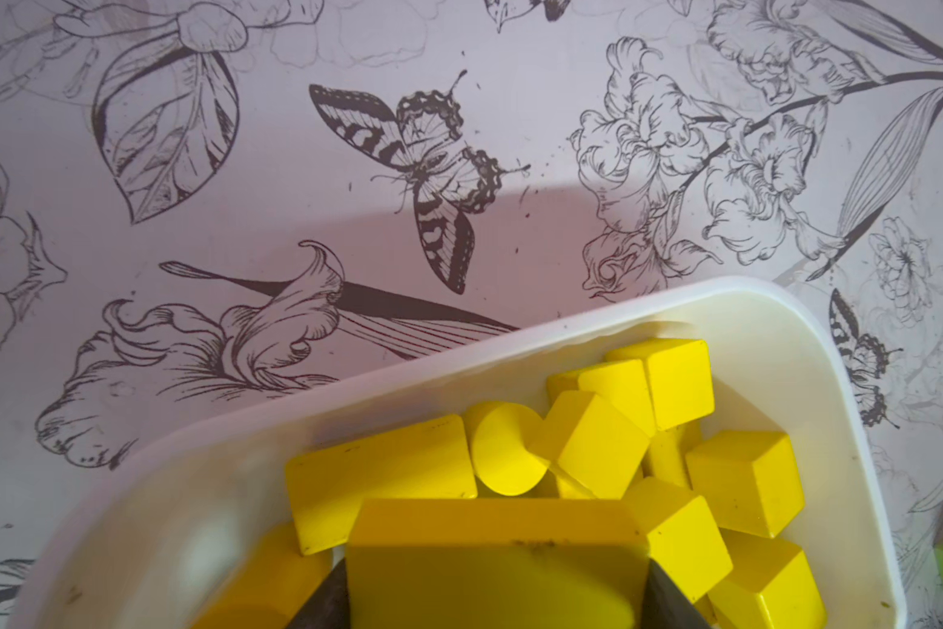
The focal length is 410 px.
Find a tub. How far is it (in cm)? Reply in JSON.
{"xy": [787, 346], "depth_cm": 15.2}
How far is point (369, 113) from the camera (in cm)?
17.0
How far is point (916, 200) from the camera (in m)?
0.27
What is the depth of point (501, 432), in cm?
14.3
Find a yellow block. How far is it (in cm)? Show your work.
Location: (490, 599)
Edges: (348, 582), (645, 586)
Apparent size = sqrt((645 - 348)^2 + (586 - 582)^2) = 297 px
Real size: about 5.8 cm
Distance from the camera = focal length * real size / apparent size = 410 * 5.8 / 297 = 8.0 cm
